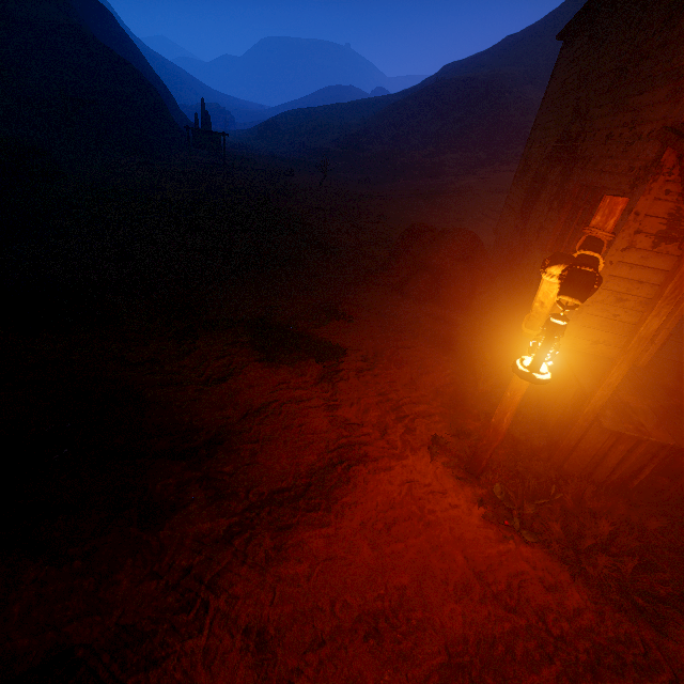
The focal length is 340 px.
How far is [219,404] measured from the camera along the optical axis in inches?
192

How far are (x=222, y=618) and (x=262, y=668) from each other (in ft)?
1.60

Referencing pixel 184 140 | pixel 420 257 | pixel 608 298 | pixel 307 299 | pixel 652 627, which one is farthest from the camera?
pixel 184 140

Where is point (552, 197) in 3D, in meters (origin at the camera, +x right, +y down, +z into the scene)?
(4.99, -3.44, 8.12)

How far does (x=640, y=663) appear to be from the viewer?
2.97m

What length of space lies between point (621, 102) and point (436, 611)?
26.6ft

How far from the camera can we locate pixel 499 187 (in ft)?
70.9

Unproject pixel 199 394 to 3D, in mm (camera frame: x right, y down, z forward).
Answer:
(-2079, 771, 4984)

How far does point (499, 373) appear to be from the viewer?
21.7 feet

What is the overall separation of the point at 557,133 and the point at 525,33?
159 ft

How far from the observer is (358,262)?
11.2 meters

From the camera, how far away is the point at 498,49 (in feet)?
142

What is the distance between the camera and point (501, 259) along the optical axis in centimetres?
1208

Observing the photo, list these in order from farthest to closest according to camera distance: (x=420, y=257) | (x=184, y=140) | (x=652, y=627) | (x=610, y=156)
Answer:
(x=184, y=140) > (x=420, y=257) > (x=610, y=156) > (x=652, y=627)

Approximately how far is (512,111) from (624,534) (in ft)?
123

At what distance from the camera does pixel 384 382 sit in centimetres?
587

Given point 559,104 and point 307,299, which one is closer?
point 307,299

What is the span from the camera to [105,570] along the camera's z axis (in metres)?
2.99

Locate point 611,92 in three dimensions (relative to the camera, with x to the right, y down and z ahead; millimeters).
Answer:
(4999, -4623, 6336)

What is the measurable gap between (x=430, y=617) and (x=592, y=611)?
1.63 meters

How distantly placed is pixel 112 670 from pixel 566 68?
49.2 ft

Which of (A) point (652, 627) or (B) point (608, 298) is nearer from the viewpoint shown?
(A) point (652, 627)

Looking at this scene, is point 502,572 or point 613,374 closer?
point 502,572
